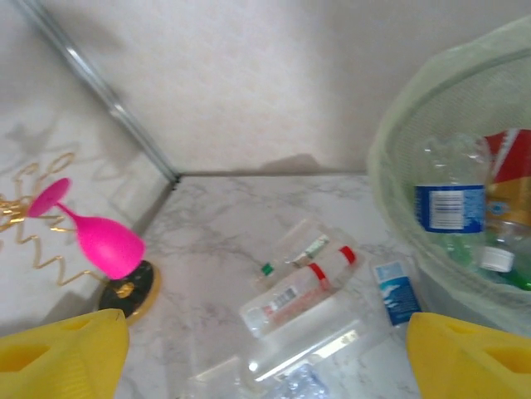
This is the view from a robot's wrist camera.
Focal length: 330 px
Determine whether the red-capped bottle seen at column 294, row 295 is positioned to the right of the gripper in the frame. yes
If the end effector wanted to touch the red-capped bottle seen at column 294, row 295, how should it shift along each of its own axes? right 1.6 inches; down 10.4 inches; forward 12.7 inches
